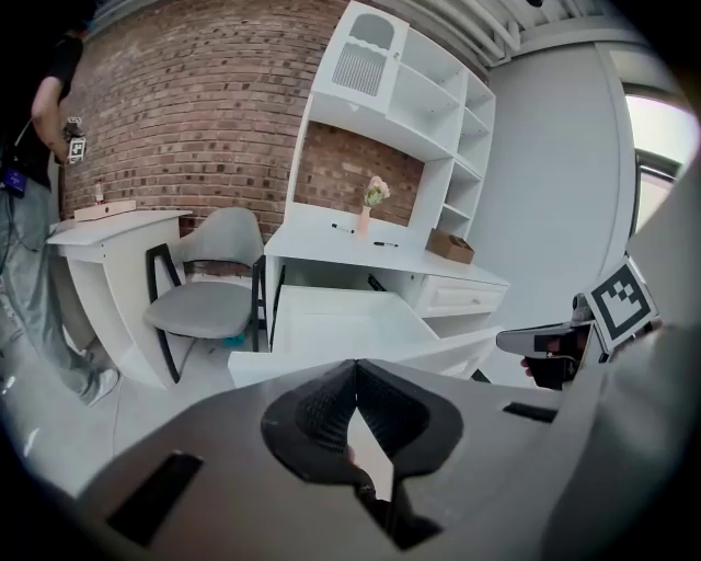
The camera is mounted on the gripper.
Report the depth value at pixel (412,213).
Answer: 95.5 centimeters
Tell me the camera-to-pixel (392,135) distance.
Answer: 63.7 centimeters
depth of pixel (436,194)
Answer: 77.0 centimeters
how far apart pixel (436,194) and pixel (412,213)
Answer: 20.4 centimeters
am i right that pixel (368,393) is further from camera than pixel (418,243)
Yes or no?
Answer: no
